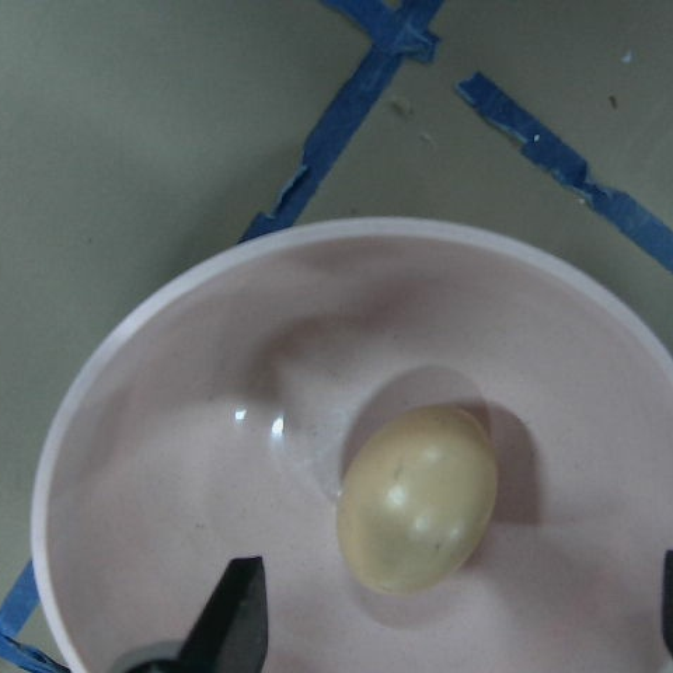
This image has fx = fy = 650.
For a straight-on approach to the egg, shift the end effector 1.1 cm to the left and 1.2 cm up.
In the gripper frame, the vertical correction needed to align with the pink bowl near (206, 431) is 2.8 cm up.
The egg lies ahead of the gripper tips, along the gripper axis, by 1.4 cm.
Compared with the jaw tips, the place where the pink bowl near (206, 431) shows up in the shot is higher.
